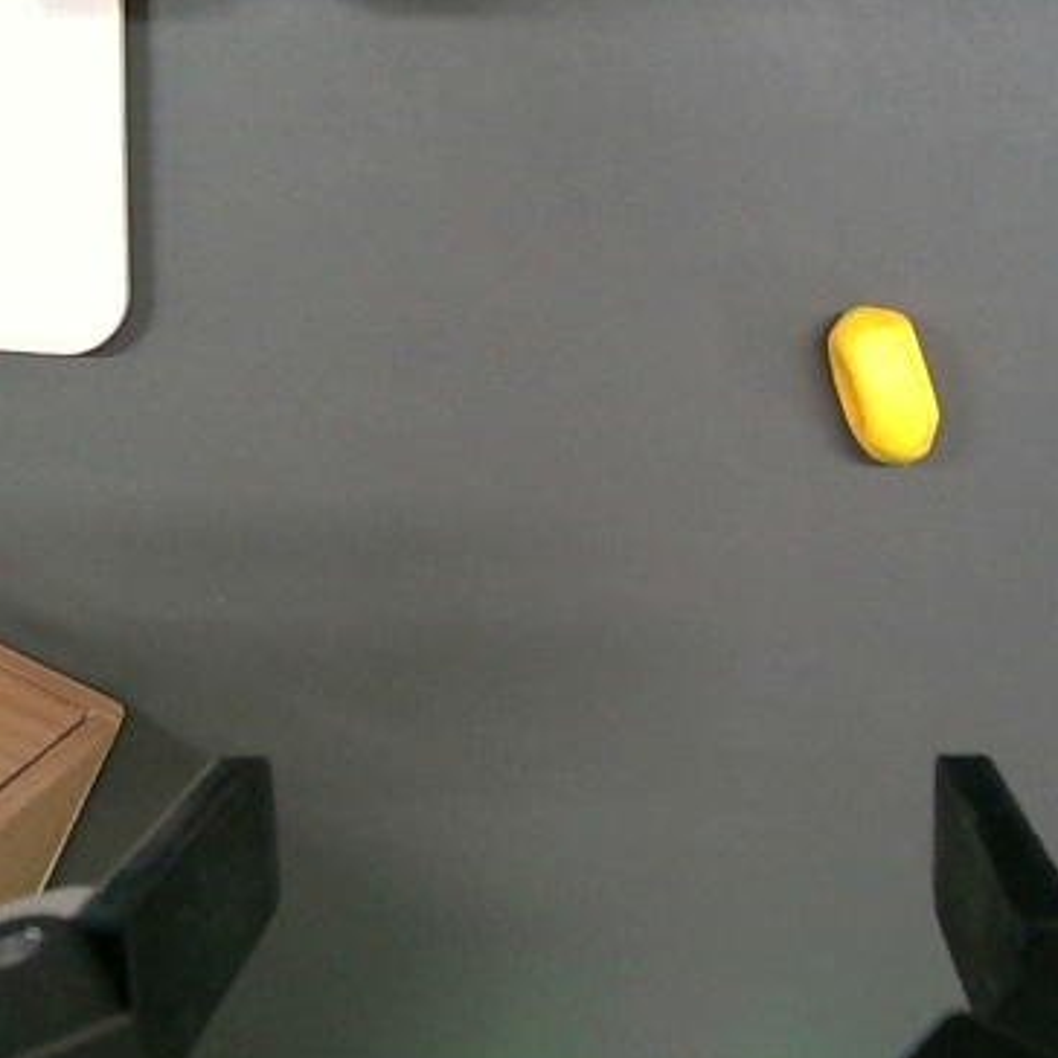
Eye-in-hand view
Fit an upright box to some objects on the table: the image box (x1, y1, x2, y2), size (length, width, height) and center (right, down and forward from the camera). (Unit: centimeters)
- yellow soap bar: [828, 305, 939, 465], [7.9, 4.4, 4.7], [17.6, -7.3, 54.6] cm

